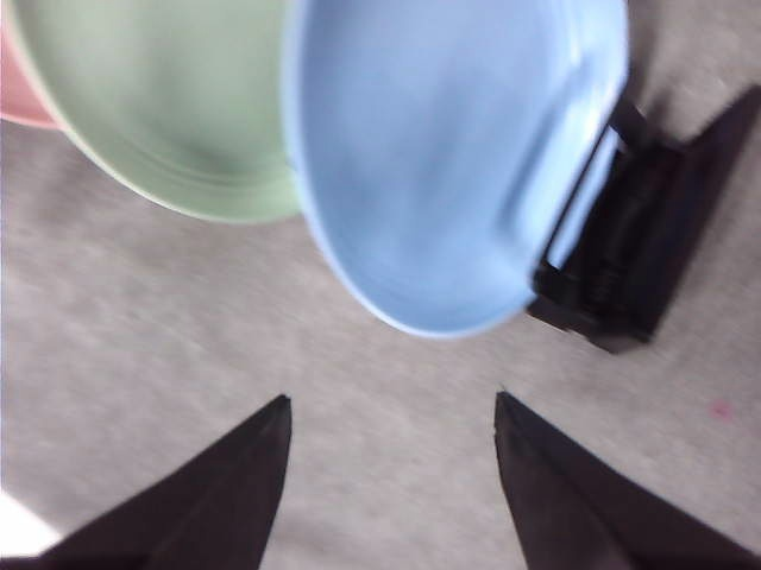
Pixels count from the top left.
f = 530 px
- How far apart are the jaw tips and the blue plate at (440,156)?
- 6.2 in
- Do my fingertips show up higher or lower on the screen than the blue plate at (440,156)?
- lower
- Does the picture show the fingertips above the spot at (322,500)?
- yes
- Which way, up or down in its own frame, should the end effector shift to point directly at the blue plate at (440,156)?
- up
